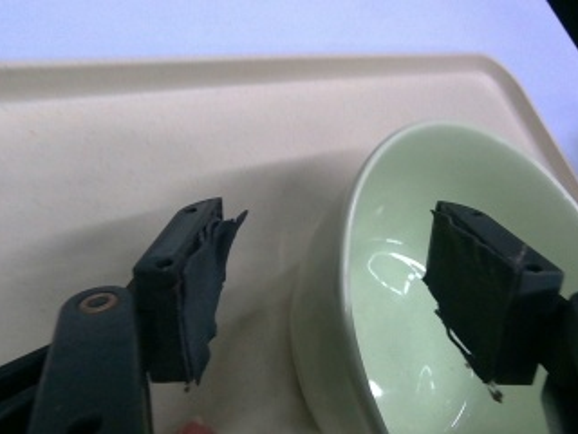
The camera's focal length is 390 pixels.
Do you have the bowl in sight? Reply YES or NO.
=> YES
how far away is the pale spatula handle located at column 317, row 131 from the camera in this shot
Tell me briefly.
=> This photo doesn't show any pale spatula handle.
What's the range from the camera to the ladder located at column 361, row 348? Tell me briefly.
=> This image doesn't seem to have a ladder in it.
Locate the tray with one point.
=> column 91, row 154
